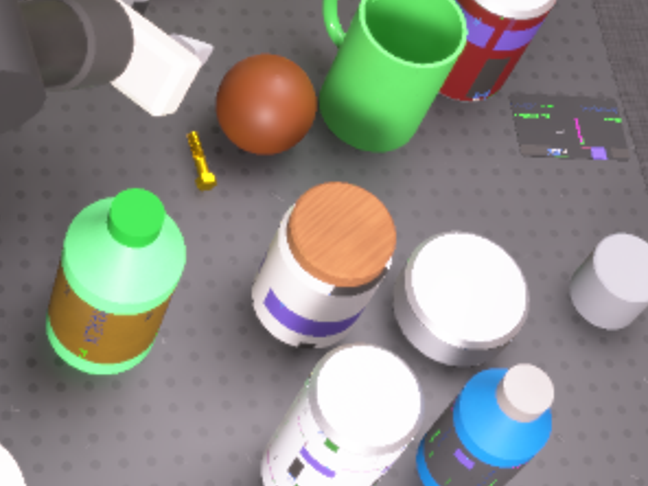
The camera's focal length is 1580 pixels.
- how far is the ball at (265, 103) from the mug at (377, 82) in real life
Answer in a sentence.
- The segment joining the mug at (377, 82) and the ball at (265, 103) has a length of 2.9 in.
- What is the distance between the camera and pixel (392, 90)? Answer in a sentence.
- Looking through the camera, pixel (392, 90) is about 40.3 in away.
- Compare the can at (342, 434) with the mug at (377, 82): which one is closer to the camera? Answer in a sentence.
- Of the can at (342, 434) and the mug at (377, 82), nearest the camera position is the can.
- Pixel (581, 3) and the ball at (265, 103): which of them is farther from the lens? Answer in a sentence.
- Of pixel (581, 3) and the ball at (265, 103), the one sitting further away is pixel (581, 3).
